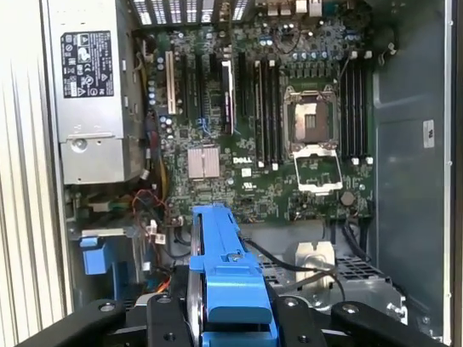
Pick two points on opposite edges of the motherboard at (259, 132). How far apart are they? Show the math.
Real size: about 28.6 cm
Edge pixels: (256, 21), (263, 221)
Size in the image = sqrt((263 - 256)^2 + (221 - 21)^2) = 200 px
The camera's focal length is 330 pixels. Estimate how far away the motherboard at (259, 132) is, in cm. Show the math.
Distance = focal length * real size / size in the image = 330 * 28.6 / 200 = 47.2 cm
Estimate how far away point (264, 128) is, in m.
0.475
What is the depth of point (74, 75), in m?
0.328
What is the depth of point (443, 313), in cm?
34.9
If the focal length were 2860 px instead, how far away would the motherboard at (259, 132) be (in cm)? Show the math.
Distance = focal length * real size / size in the image = 2860 * 28.6 / 200 = 409.0 cm
